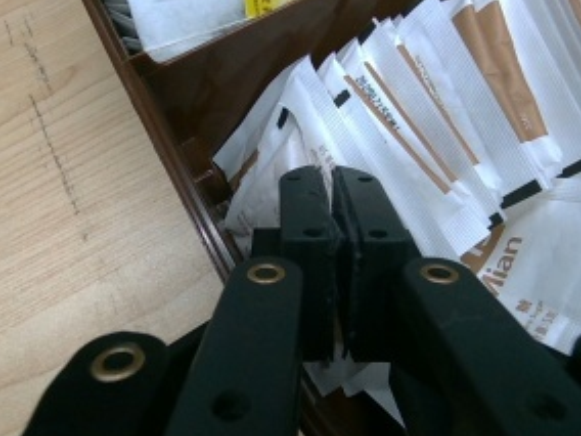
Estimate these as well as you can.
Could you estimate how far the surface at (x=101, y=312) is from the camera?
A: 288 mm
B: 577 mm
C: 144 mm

C

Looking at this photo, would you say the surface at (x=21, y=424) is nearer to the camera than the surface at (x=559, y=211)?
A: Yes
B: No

B

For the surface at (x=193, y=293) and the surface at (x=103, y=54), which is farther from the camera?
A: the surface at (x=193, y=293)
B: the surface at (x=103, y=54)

B

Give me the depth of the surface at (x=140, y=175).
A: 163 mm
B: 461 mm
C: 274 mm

A

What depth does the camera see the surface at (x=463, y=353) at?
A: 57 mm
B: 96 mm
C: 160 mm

A

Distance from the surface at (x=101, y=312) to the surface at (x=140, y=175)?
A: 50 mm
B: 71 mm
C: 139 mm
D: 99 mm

A

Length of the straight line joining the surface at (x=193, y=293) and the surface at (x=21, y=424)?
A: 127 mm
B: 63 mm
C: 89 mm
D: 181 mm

B

